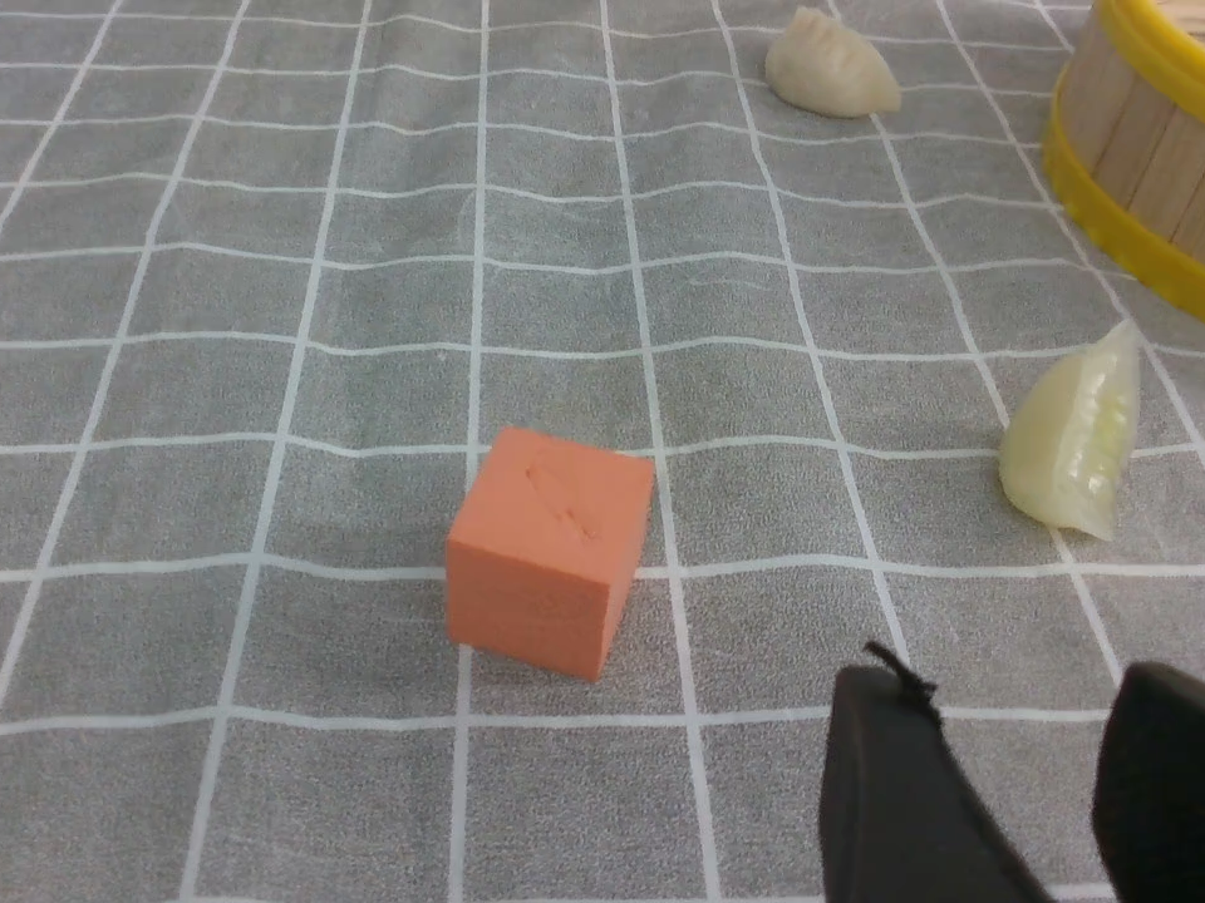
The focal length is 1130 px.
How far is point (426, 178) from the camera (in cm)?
37.0
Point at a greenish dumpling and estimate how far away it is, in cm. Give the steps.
Location: (1075, 453)
Edge pixels: (1017, 409), (1133, 434)
Span in the image = sqrt((1133 - 1017)**2 + (434 - 409)**2) = 119 px
True span ~ 2.9 cm
Distance = focal length * true span / span in the image = 1130 * 2.9 / 119 = 27.5 cm
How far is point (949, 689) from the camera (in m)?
0.243
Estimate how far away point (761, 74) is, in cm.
43.8
